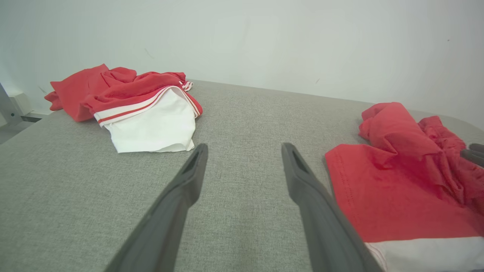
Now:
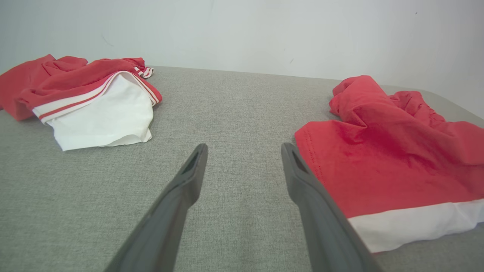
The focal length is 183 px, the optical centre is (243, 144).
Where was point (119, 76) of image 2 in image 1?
[170, 90]
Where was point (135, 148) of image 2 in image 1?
[179, 156]
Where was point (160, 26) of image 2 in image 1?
[198, 43]
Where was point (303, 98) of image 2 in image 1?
[332, 120]
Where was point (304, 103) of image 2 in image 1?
[333, 125]
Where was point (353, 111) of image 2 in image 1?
[384, 137]
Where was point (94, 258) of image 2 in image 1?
hidden
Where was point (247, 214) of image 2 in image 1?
[279, 227]
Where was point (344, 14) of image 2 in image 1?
[374, 39]
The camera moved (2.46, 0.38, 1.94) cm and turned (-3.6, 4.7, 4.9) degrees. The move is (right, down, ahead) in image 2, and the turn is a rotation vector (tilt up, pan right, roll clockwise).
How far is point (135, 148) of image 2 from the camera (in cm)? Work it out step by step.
In image 1: (179, 156)
Lens distortion: small
With the camera's turn undone = (179, 156) rotated by (3.6, -4.7, -4.9) degrees = (163, 151)
Shift in x = 163 − 135 = 28 px
Pixels from centre = 163 − 243 = -80 px
Depth = (focal length × move right − pixels from centre × move ahead) / shift = (183 × 2.46 − (-80) × 1.94) / 28 = (450.18 − (-155.2)) / 28 = 605.38 / 28 = 21.6 cm
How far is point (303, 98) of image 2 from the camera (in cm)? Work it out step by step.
In image 1: (332, 120)
Lens distortion: small
With the camera's turn undone = (332, 120) rotated by (3.6, -4.7, -4.9) degrees = (312, 103)
Shift in x = 312 − 303 = 9 px, too small to triangulate
Depth by eye ≈ 34.2 cm
